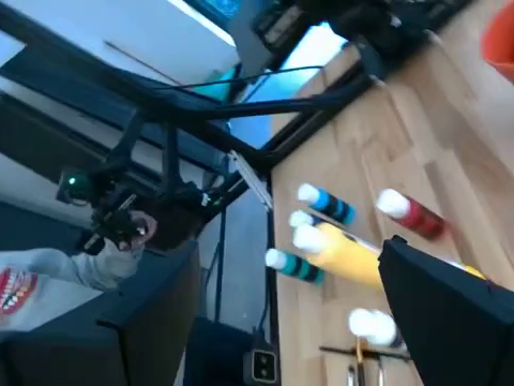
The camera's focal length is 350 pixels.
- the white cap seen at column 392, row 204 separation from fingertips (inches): 11.8
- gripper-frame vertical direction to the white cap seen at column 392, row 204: down
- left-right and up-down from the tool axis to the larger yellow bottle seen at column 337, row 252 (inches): 2.7 right; 5.3 down
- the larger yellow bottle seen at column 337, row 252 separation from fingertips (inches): 11.0
